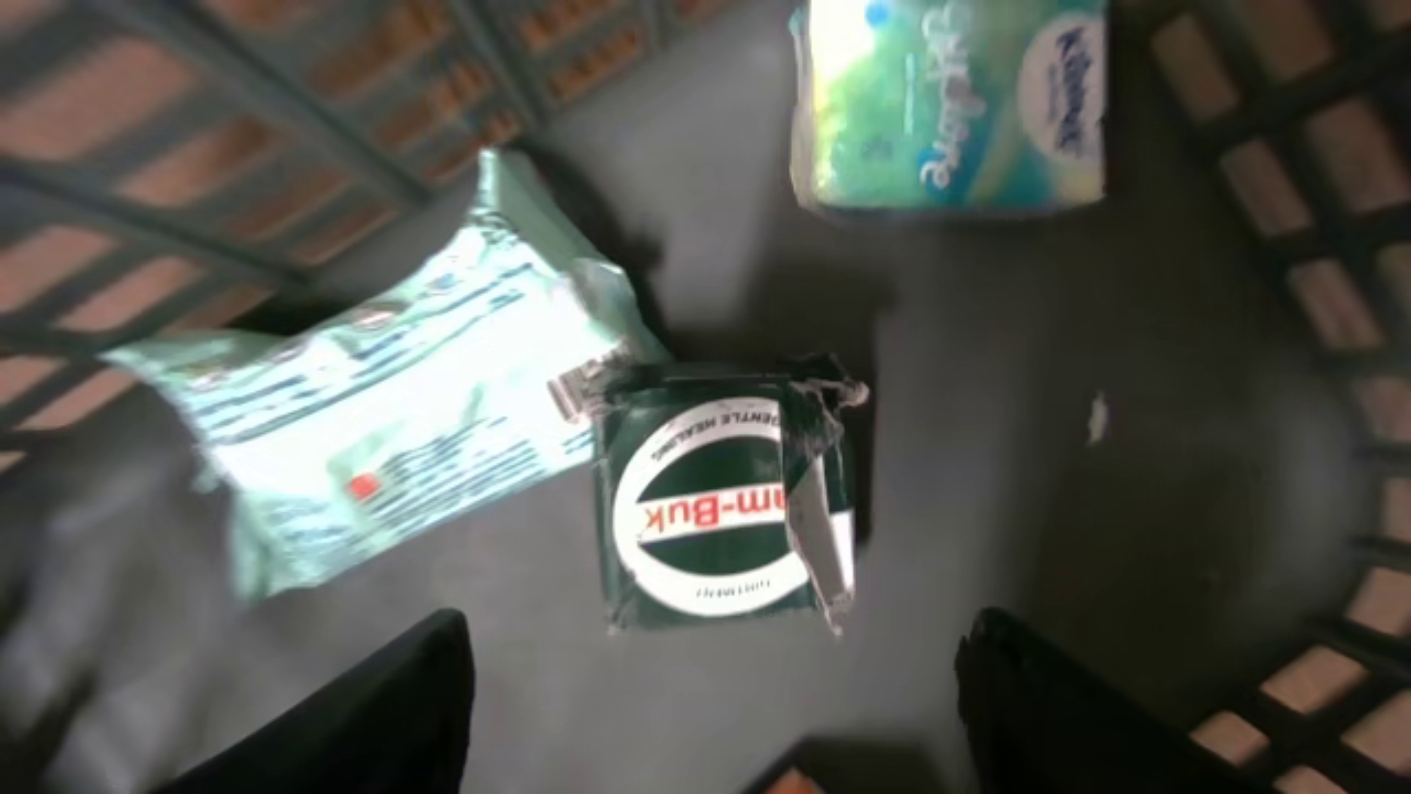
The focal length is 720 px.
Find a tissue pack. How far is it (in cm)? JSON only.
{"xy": [951, 100], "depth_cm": 15.9}
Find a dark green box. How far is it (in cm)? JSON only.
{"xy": [726, 499], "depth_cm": 15.2}
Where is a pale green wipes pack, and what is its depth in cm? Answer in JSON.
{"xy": [375, 411], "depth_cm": 15.6}
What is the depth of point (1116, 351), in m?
0.200
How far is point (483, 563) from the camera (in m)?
0.195
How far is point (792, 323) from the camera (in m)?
0.195
